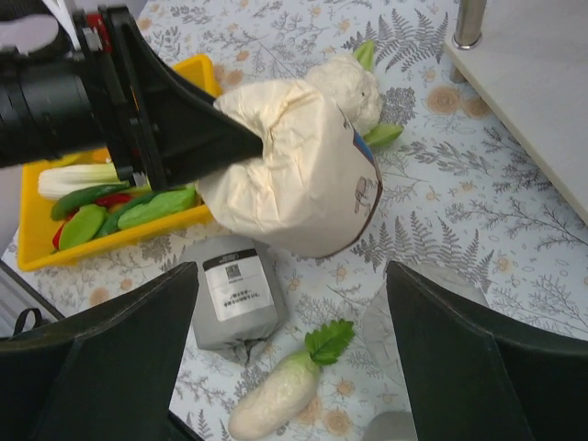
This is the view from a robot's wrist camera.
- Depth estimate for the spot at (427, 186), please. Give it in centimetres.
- 43.4 centimetres.
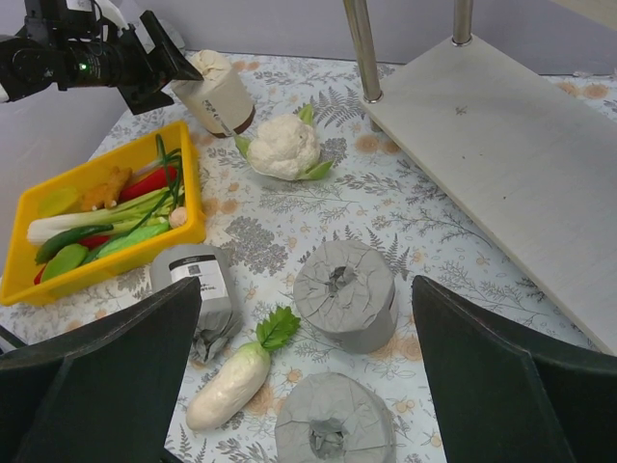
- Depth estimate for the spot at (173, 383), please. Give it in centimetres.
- 11.9 centimetres.
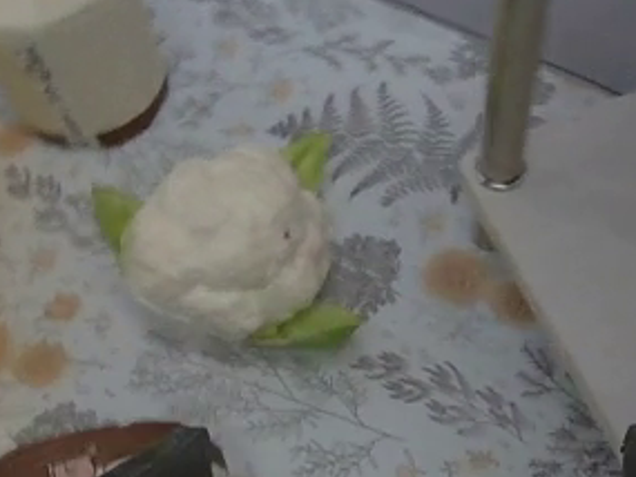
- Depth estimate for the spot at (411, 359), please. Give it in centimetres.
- 50.5 centimetres.
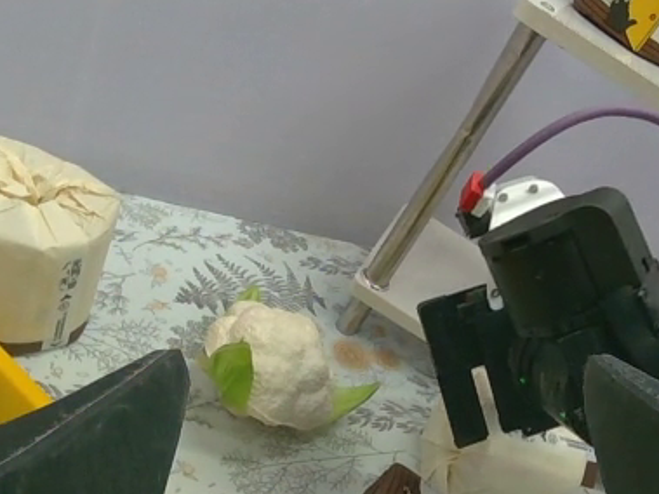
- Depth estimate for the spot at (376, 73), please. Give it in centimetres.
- 70.4 centimetres.
